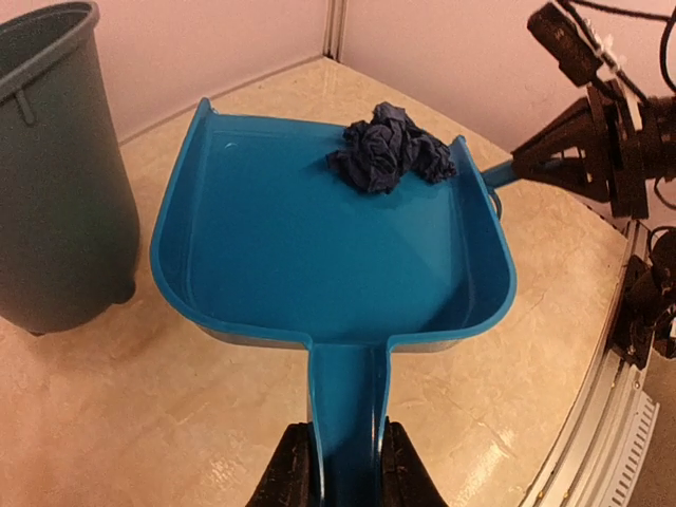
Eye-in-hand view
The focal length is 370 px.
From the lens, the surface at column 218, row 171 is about 138 mm away.
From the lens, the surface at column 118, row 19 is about 401 mm away.
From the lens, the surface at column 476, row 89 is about 628 mm away.
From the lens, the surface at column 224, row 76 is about 628 mm away.
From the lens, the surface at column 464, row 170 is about 153 mm away.
